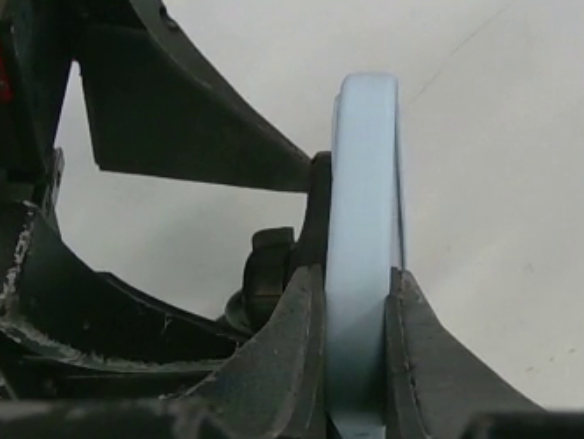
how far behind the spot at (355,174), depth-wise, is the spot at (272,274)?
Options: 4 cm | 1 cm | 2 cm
4 cm
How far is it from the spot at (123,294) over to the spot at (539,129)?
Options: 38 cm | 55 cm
38 cm
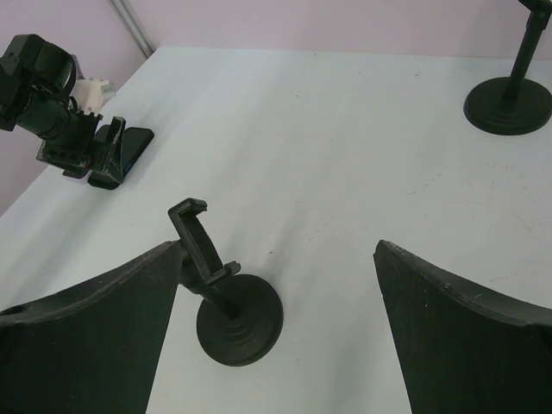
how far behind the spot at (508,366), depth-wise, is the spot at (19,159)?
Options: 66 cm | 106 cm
66 cm
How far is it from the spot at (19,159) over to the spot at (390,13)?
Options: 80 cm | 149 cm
80 cm
